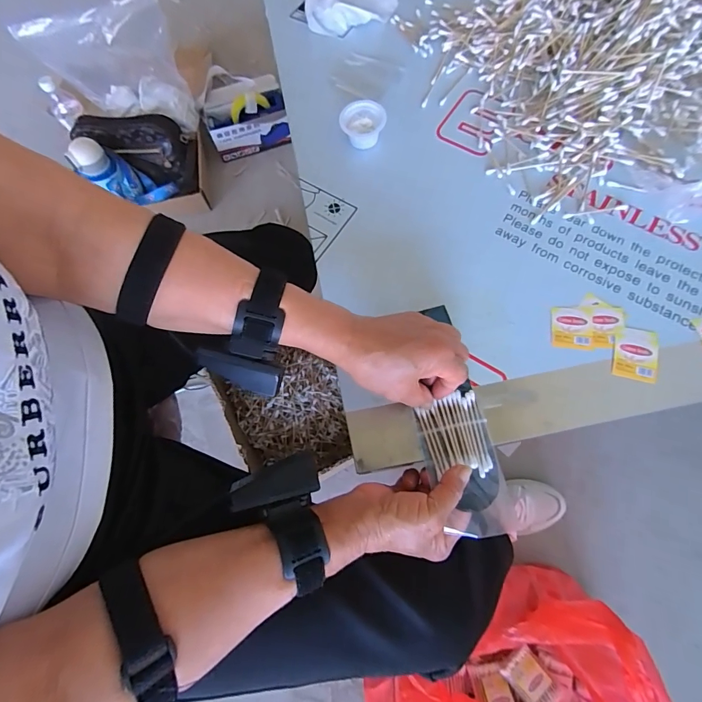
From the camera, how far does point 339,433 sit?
2.498 feet

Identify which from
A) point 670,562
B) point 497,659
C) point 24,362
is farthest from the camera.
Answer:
point 670,562

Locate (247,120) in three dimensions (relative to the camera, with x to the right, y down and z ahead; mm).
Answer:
(-257, -571, 969)

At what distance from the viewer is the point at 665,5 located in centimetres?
40.8

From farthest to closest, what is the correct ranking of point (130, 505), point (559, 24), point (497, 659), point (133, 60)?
1. point (133, 60)
2. point (497, 659)
3. point (559, 24)
4. point (130, 505)

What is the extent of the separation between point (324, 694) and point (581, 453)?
2.106 feet

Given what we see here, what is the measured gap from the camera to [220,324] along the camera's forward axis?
0.295 metres

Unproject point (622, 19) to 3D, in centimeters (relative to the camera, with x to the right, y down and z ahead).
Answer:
(30.1, -36.6, 43.3)

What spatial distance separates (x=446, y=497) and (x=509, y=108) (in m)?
0.456

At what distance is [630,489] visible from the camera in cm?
75.7

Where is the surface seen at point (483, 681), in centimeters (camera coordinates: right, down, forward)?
(19.1, 47.5, 56.1)

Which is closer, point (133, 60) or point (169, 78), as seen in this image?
point (133, 60)

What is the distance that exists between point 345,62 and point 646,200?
402 millimetres

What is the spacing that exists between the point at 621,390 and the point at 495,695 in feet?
1.596

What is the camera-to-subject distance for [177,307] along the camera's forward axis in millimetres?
277

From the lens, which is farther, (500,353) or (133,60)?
(133,60)

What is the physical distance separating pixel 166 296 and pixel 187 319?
0.027 meters

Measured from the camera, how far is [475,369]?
38.6 centimetres

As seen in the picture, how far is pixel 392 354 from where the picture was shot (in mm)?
308

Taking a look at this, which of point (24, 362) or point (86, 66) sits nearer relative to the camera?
point (24, 362)

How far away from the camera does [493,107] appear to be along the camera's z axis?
47.8cm

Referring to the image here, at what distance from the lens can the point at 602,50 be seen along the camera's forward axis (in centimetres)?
44.5

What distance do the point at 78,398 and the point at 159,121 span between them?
0.891 metres
